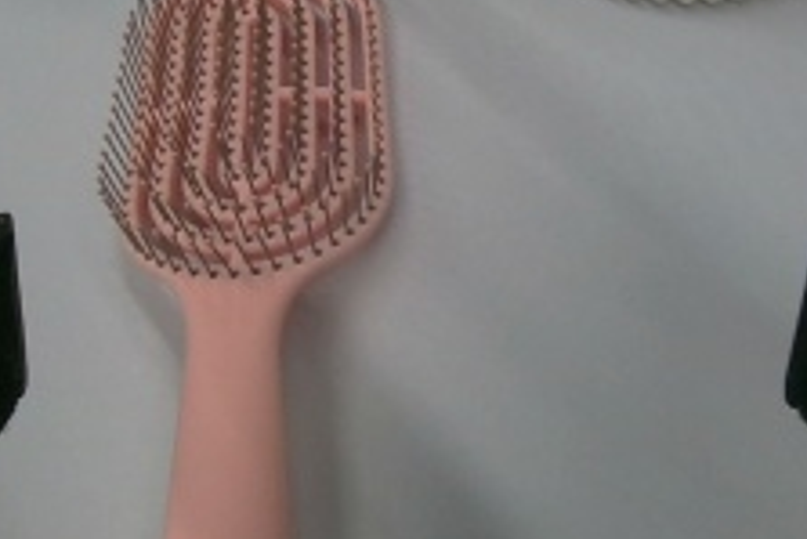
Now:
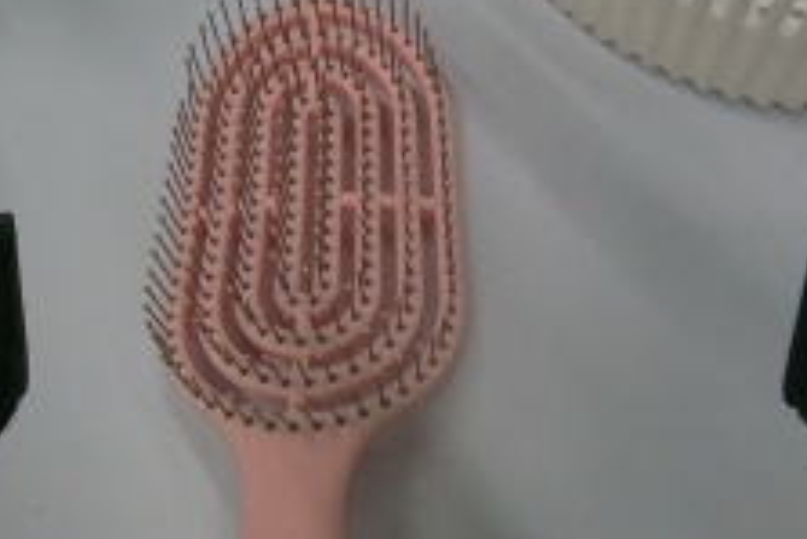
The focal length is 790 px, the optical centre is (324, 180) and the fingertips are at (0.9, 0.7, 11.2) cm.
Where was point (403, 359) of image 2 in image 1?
[334, 220]
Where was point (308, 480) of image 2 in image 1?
[247, 318]
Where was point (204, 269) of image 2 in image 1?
[156, 158]
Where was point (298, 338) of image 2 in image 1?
[240, 205]
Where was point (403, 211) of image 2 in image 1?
[335, 101]
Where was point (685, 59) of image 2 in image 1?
out of view
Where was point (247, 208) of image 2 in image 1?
[195, 105]
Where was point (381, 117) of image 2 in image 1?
[316, 23]
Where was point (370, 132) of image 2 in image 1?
[306, 35]
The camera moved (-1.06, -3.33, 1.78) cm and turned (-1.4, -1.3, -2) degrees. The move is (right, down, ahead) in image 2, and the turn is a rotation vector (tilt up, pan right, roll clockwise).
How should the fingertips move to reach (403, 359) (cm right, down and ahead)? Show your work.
Same point in image 1: (334, 220)
Lens distortion: small
With the camera's turn undone = (334, 220) rotated by (1.4, 1.3, 2) degrees = (351, 201)
Parallax in y = 201 - 359 = -158 px
Pixels from centre = 201 - 180 = 21 px
Depth = (focal length · move down - pixels from centre · move ahead) / parallax = (790 · (-3.33) - 21 · 1.78) / (-158) = (-2630.7 - 37.38) / (-158) = -2668.08 / (-158) = 16.9 cm
Right of the camera = (x - centre x) · depth / focal length = (403 - 324) · 16.9 / 790 = 1.7 cm
Down from the camera = (y - centre y) · depth / focal length = (359 - 180) · 16.9 / 790 = 3.8 cm
Offset = (right, down, depth) - fingertips = (1.7, 3.8, 16.9) - (0.9, 0.7, 11.2) = (0.8, 3.1, 5.7) cm
Would the fingertips close on that exact spot? no
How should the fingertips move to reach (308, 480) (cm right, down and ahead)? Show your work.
Same point in image 1: (247, 318)
Lens distortion: small
With the camera's turn undone = (247, 318) rotated by (1.4, 1.3, 2) degrees = (261, 295)
Parallax in y = 295 - 480 = -185 px
Pixels from centre = 295 - 180 = 115 px
Depth = (focal length · move down - pixels from centre · move ahead) / parallax = (790 · (-3.33) - 115 · 1.78) / (-185) = (-2630.7 - 204.7) / (-185) = -2835.4 / (-185) = 15.3 cm
Right of the camera = (x - centre x) · depth / focal length = (308 - 324) · 15.3 / 790 = -0.3 cm
Down from the camera = (y - centre y) · depth / focal length = (480 - 180) · 15.3 / 790 = 5.8 cm
Offset = (right, down, depth) - fingertips = (-0.3, 5.8, 15.3) - (0.9, 0.7, 11.2) = (-1.2, 5.1, 4.1) cm
Would the fingertips close on that exact spot? no
